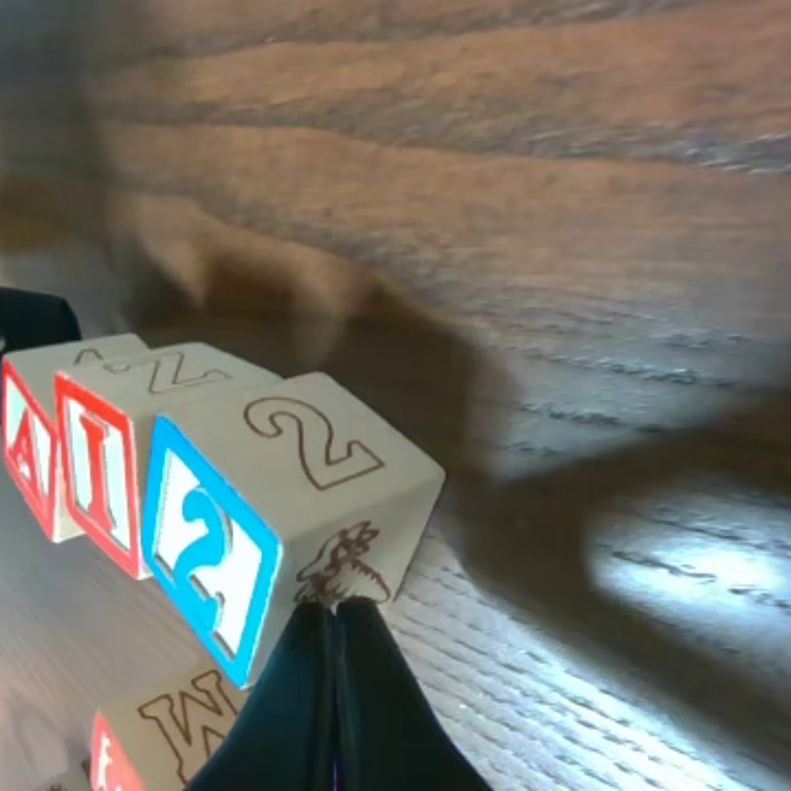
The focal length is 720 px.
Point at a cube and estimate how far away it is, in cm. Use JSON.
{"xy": [291, 484], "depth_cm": 9.1}
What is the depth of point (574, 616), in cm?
9.0
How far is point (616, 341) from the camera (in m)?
0.079
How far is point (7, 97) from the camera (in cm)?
19.5
